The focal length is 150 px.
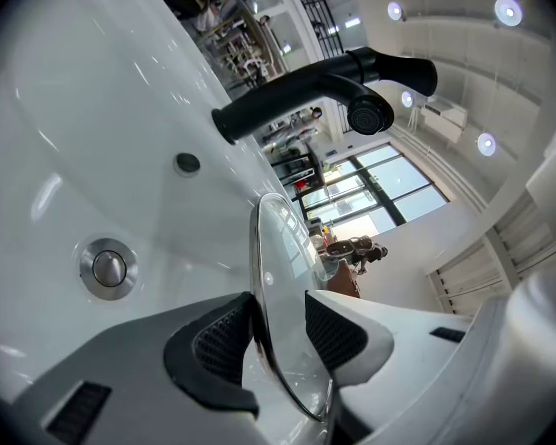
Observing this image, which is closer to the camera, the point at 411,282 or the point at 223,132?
the point at 223,132

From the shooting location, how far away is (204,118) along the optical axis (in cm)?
12.0

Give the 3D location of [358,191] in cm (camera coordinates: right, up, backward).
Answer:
(243.0, 92.5, -416.4)

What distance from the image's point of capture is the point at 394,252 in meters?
2.866

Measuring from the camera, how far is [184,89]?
9.9 centimetres

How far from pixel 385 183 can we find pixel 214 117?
5.079 m

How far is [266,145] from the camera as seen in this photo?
3079mm

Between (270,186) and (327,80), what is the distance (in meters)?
0.178

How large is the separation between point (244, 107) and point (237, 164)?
65 mm

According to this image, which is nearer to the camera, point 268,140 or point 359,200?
point 268,140

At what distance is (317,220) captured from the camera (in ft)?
10.975

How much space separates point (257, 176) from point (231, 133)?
0.272 feet

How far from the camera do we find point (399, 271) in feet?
8.706

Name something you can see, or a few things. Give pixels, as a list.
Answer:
- drain plug (107, 268)

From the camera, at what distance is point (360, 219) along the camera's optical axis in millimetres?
3787

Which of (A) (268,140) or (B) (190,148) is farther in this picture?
(A) (268,140)

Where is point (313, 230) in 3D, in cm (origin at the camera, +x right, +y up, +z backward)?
(77.0, -17.6, -321.9)

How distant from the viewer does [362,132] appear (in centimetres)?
7.5
